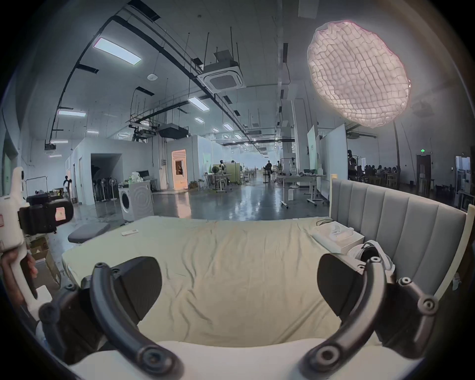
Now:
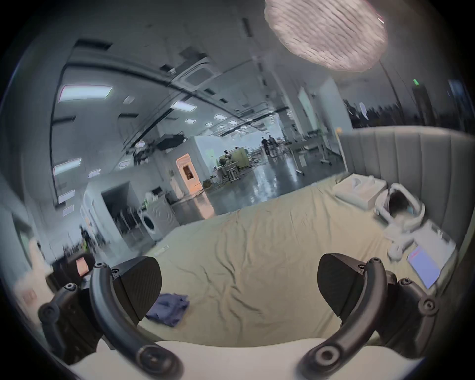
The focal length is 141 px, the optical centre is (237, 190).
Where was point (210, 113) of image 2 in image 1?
[220, 119]
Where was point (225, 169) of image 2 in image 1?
[215, 177]
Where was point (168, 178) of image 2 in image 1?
[158, 166]
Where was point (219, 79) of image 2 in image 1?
[240, 92]
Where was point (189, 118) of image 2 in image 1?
[199, 117]
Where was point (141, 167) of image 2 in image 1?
[137, 145]
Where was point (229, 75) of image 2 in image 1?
[252, 91]
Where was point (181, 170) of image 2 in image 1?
[173, 162]
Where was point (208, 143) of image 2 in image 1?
[208, 148]
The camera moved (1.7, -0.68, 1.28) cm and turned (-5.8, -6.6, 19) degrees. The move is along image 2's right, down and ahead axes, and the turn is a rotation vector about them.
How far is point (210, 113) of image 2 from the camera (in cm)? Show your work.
Same point in image 1: (220, 119)
Lens distortion: too large to triangulate
Estimated depth ~ 702.0 cm
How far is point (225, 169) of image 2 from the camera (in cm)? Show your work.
Same point in image 1: (215, 177)
Lens distortion: small
With the camera's turn undone = (215, 177) rotated by (5.8, 6.6, -19) degrees = (226, 168)
Shift in x = 226 - 225 = 1 px, too small to triangulate
Estimated depth ~ 690.7 cm
